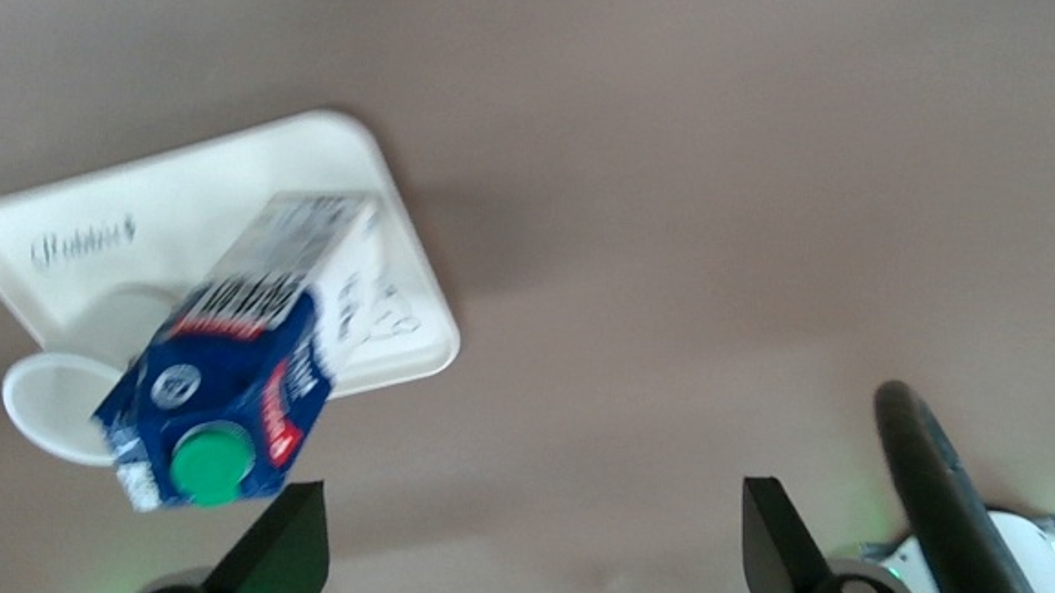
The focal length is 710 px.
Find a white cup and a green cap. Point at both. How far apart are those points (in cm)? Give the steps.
White cup: pixel (52, 393), depth ~ 48.0 cm
Green cap: pixel (214, 457), depth ~ 31.8 cm
Gap in the image plane ~ 19.7 cm
Depth gap = 48.0 - 31.8 = 16.2 cm
Distance = sqrt(gap in the image plane**2 + depth gap**2) = sqrt(19.7**2 + 16.2**2) = 25.5 cm
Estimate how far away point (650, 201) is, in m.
0.487
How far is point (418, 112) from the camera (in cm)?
45.4
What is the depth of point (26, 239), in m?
0.492
